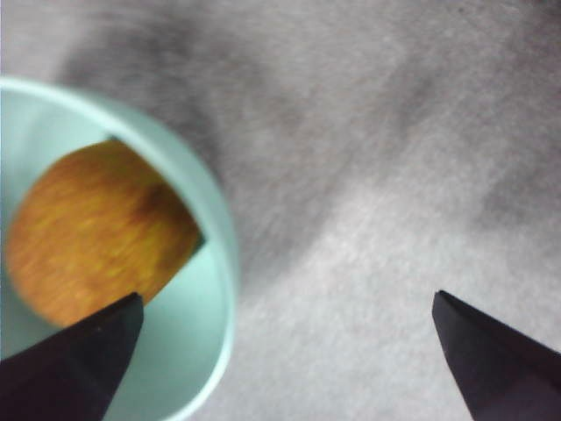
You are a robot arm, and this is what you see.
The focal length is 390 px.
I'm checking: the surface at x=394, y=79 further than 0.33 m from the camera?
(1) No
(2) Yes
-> 1
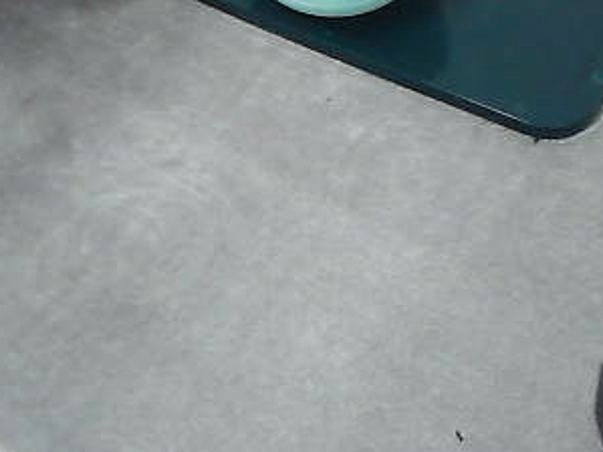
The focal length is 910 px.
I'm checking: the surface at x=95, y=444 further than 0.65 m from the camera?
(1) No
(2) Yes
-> 1
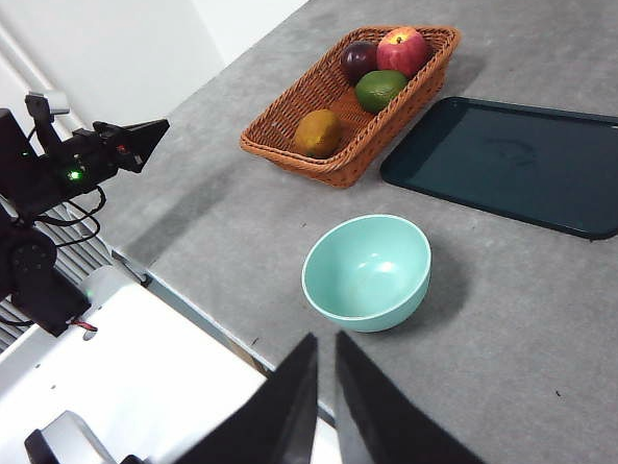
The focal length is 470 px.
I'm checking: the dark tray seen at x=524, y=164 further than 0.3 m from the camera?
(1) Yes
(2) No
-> 1
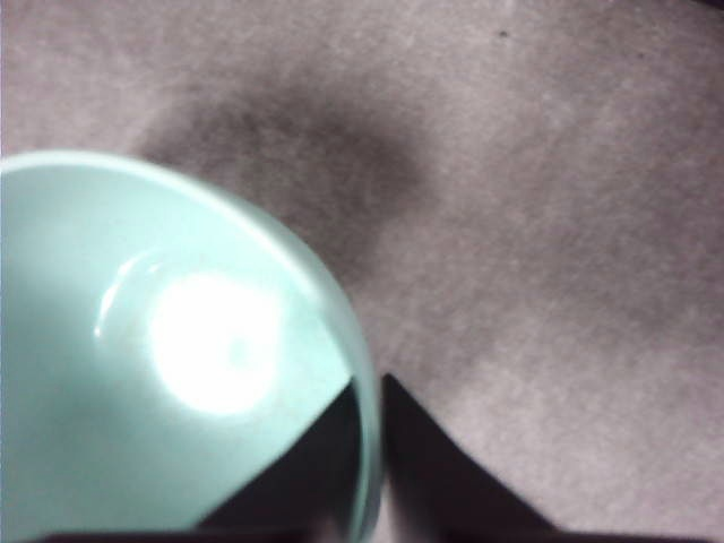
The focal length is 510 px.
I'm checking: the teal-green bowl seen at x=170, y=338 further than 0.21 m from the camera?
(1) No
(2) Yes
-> 1
